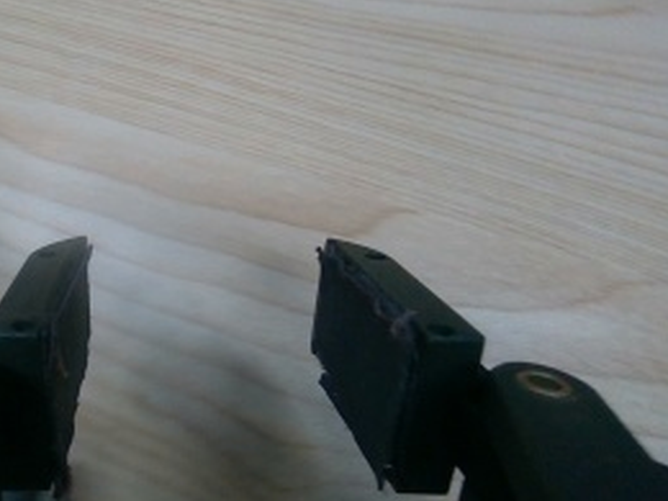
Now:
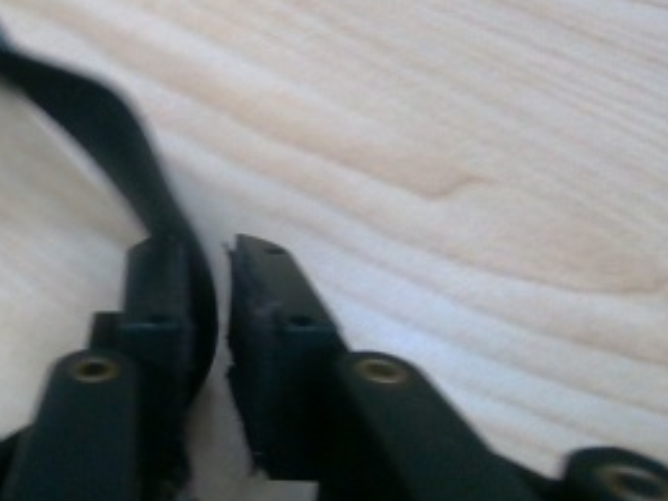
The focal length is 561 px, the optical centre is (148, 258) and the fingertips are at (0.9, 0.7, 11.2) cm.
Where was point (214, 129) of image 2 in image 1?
[127, 203]
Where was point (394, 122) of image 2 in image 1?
[306, 167]
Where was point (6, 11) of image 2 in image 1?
out of view
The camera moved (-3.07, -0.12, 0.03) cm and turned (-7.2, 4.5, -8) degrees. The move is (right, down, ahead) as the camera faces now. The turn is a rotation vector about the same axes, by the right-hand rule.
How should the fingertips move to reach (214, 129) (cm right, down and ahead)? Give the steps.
In image 1: (127, 203)
Lens distortion: small
Corrected for the turn = (127, 203) rotated by (7.2, -4.5, 8) degrees = (95, 125)
Parallax in x = 95 - 214 = -119 px
Pixels from centre = 95 - 148 = -53 px
Depth = (focal length * move right - pixels from centre * move ahead) / parallax = (561 * (-3.07) - (-53) * 0.03) / (-119) = (-1722.27 - (-1.59)) / (-119) = -1720.68 / (-119) = 14.5 cm
Right of the camera = (x - centre x) * depth / focal length = (214 - 148) * 14.5 / 561 = 1.7 cm
Down from the camera = (y - centre y) * depth / focal length = (129 - 258) * 14.5 / 561 = -3.3 cm
From the fingertips = (right, down, depth) - fingertips = (1.7, -3.3, 14.5) - (0.9, 0.7, 11.2) = (0.8, -4.0, 3.3) cm
Would closing now pinch that exact spot? no
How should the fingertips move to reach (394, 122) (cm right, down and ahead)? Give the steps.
In image 1: (306, 167)
Lens distortion: small
Corrected for the turn = (306, 167) rotated by (7.2, -4.5, 8) degrees = (279, 116)
Parallax in x = 279 - 394 = -115 px
Pixels from centre = 279 - 148 = 131 px
Depth = (focal length * move right - pixels from centre * move ahead) / parallax = (561 * (-3.07) - 131 * 0.03) / (-115) = (-1722.27 - 3.93) / (-115) = -1726.2 / (-115) = 15.0 cm
Right of the camera = (x - centre x) * depth / focal length = (394 - 148) * 15.0 / 561 = 6.6 cm
Down from the camera = (y - centre y) * depth / focal length = (122 - 258) * 15.0 / 561 = -3.6 cm
From the fingertips = (right, down, depth) - fingertips = (6.6, -3.6, 15.0) - (0.9, 0.7, 11.2) = (5.7, -4.3, 3.8) cm
Would closing now pinch that exact spot? no
